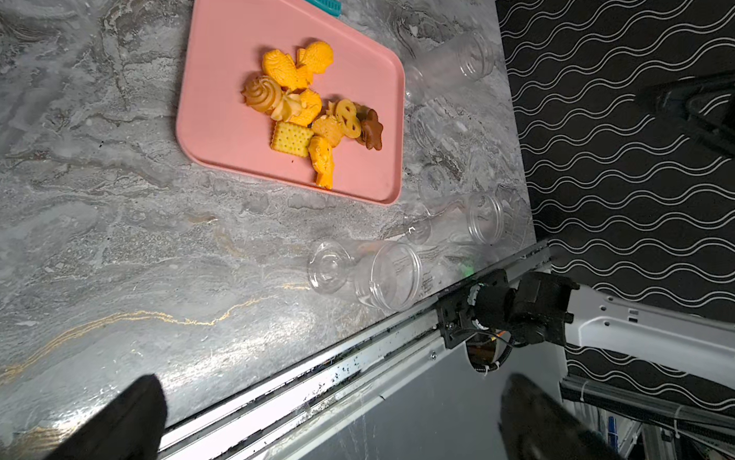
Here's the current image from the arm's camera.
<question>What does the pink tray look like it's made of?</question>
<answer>The pink tray looks like it's made of plastic.</answer>
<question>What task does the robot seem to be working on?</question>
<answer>Sorting snacks into containers</answer>
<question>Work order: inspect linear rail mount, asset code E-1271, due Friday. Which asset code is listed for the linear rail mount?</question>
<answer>E-1271</answer>
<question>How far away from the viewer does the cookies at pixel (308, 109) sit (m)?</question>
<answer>0.397 m</answer>
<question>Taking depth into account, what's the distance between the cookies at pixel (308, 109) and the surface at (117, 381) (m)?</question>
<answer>0.308 m</answer>
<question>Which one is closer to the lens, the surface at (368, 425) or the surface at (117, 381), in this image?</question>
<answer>The surface at (117, 381)</answer>
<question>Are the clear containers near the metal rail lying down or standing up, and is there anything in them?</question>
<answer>They look upright and empty.</answer>
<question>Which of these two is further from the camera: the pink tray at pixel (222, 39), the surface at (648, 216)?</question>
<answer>The surface at (648, 216)</answer>
